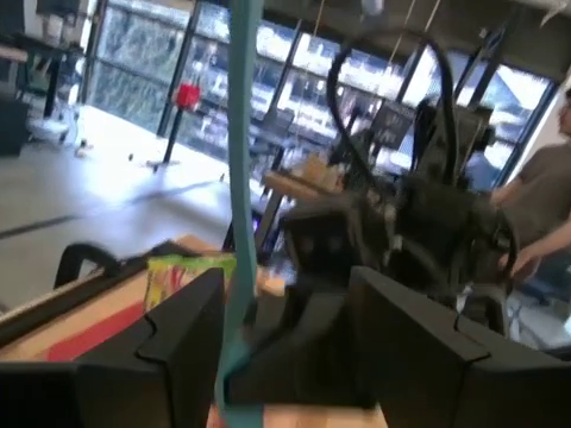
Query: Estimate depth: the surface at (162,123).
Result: It's about 466.8 cm away.
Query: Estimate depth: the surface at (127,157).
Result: It's about 431.3 cm away.
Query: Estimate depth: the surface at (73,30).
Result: It's about 356.4 cm away.
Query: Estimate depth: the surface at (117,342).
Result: It's about 6.2 cm away.
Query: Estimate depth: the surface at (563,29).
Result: It's about 374.7 cm away.
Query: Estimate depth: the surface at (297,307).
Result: It's about 22.2 cm away.
